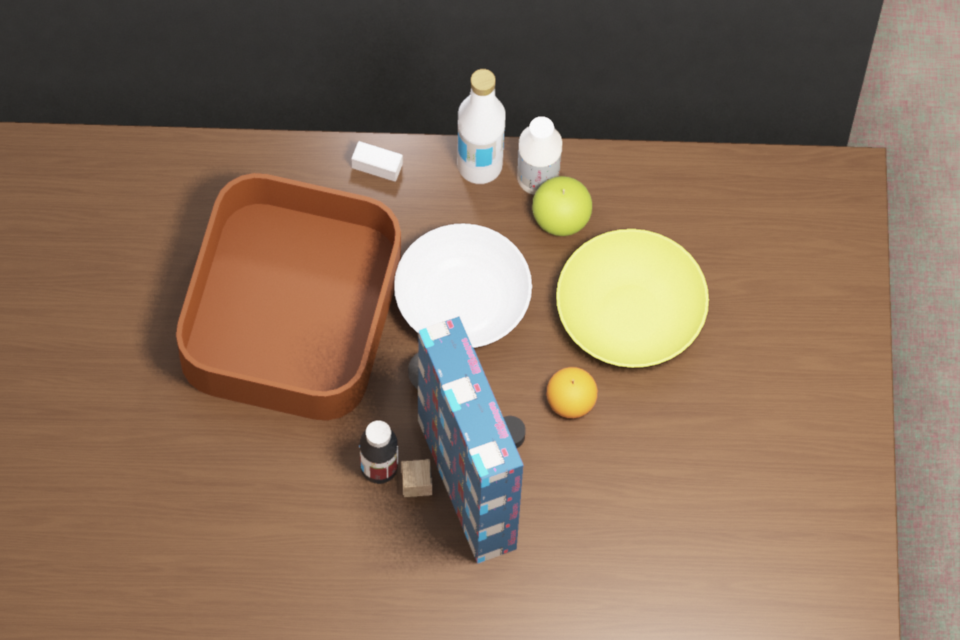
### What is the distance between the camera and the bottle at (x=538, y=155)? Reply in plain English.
From the viewpoint of this photo, the bottle at (x=538, y=155) is 4.4 m away.

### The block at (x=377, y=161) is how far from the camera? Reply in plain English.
The range from the camera to the block at (x=377, y=161) is 4.5 m.

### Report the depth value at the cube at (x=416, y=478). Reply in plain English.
Along the camera's viewing axis, the cube at (x=416, y=478) is 4.3 m out.

